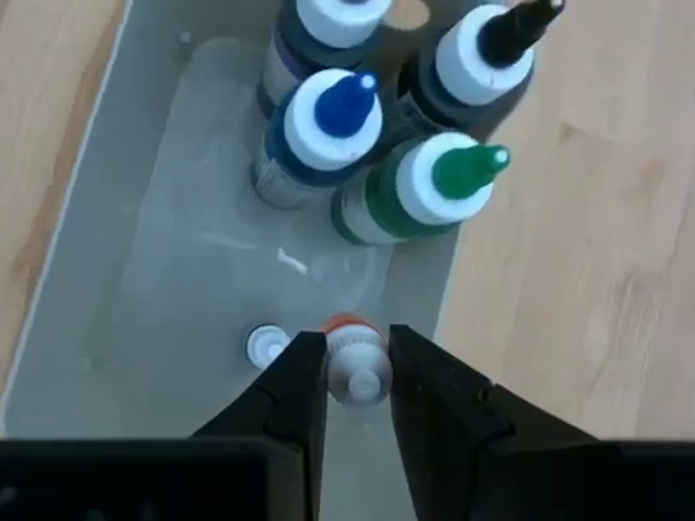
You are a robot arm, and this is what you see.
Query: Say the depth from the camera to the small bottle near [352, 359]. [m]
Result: About 0.095 metres
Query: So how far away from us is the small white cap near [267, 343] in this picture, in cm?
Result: About 17.9 centimetres
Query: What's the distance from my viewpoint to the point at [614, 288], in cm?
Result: About 28.3 centimetres
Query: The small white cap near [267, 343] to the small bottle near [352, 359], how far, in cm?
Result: About 9.0 centimetres
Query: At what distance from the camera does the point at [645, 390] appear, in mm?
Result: About 288 millimetres
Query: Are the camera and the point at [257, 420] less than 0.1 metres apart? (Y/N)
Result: Y
